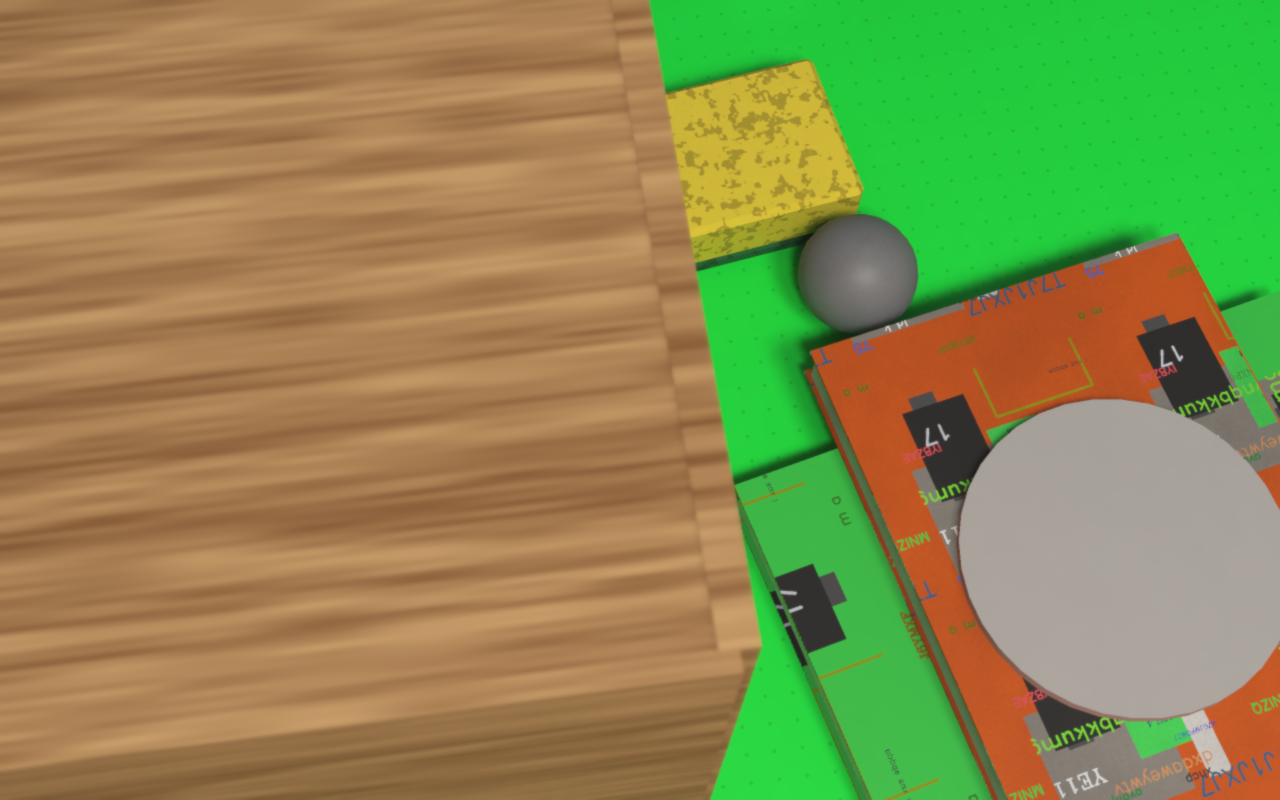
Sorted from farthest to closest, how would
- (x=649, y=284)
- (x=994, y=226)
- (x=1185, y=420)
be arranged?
1. (x=994, y=226)
2. (x=1185, y=420)
3. (x=649, y=284)

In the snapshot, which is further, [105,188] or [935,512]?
[935,512]

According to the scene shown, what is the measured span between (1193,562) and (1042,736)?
0.240 feet

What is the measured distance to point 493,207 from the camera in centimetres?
31.7

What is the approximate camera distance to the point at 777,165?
2.103 ft

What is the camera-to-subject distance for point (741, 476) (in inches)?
24.69

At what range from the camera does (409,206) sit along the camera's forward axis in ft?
1.039

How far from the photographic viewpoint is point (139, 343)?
30.5 centimetres

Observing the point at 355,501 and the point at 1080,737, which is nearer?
the point at 355,501

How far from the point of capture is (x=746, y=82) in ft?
2.145

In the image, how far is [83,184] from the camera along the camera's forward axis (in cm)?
31.6

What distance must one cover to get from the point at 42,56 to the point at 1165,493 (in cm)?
38.4

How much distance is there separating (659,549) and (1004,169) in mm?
417

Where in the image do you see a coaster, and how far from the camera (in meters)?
(1123,560), 0.582 meters

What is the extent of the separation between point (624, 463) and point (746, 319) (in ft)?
1.163

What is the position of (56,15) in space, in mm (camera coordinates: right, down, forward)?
(-100, -66, 329)

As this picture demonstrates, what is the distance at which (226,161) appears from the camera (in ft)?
1.046

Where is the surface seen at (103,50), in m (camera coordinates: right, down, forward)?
(-0.092, -0.060, 0.327)
